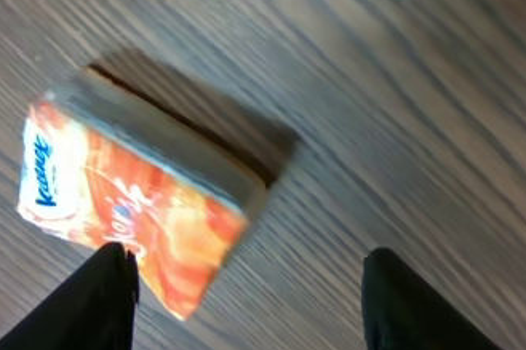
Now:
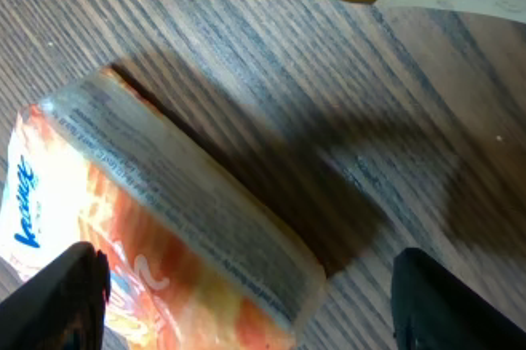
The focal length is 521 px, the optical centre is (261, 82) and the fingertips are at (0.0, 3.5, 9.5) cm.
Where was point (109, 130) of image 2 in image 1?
[97, 106]
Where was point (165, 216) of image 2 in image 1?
[146, 154]
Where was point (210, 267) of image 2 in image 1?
[181, 181]
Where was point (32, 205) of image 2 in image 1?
[48, 171]
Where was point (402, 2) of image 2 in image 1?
out of view
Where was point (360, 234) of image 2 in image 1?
[284, 151]
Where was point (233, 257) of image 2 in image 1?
[196, 174]
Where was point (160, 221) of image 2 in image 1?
[143, 157]
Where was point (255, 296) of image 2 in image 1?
[215, 195]
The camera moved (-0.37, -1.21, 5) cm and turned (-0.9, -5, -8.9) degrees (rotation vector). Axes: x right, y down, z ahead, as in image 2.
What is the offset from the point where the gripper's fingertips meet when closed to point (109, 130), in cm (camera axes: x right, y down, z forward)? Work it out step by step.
Same point in image 1: (97, 106)
Lens distortion: small
Corrected for the turn = (97, 106) rotated by (0.9, 5, 8.9) degrees = (145, 76)
Disparity in y = 76 - 130 = -54 px
Pixels from centre = 76 - 82 = -6 px
Depth = (focal length * move down - pixels from centre * move ahead) / disparity = (521 * (-1.21) - (-6) * 5) / (-54) = (-630.41 - (-30)) / (-54) = -600.41 / (-54) = 11.1 cm
Right of the camera = (x - centre x) * depth / focal length = (109 - 261) * 11.1 / 521 = -3.2 cm
Down from the camera = (y - centre y) * depth / focal length = (130 - 82) * 11.1 / 521 = 1.0 cm
Offset = (right, down, depth) - fingertips = (-3.2, 1.0, 11.1) - (0.0, 3.5, 9.5) = (-3.2, -2.5, 1.6) cm
Between the fingers? no
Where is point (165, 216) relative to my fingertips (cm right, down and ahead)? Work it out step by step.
Same point in image 1: (146, 154)
Lens distortion: small
Corrected for the turn = (146, 154) rotated by (0.9, 5, 8.9) degrees = (184, 130)
Disparity in y = 130 - 216 = -86 px
Pixels from centre = 130 - 82 = 48 px
Depth = (focal length * move down - pixels from centre * move ahead) / disparity = (521 * (-1.21) - 48 * 5) / (-86) = (-630.41 - 240) / (-86) = -870.41 / (-86) = 10.1 cm
Right of the camera = (x - centre x) * depth / focal length = (165 - 261) * 10.1 / 521 = -1.9 cm
Down from the camera = (y - centre y) * depth / focal length = (216 - 82) * 10.1 / 521 = 2.6 cm
Offset = (right, down, depth) - fingertips = (-1.9, 2.6, 10.1) - (0.0, 3.5, 9.5) = (-1.9, -0.9, 0.6) cm
Between the fingers? maybe
